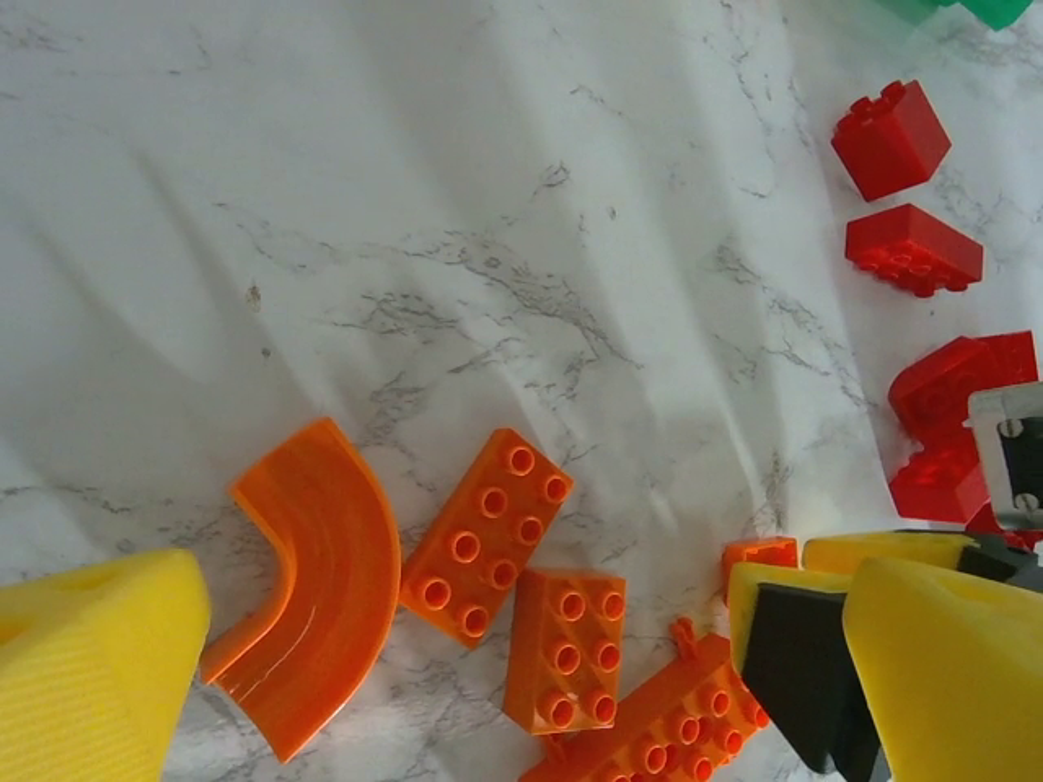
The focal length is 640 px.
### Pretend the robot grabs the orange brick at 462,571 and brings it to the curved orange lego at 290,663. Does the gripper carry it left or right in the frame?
left

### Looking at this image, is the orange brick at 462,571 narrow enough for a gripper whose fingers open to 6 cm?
yes

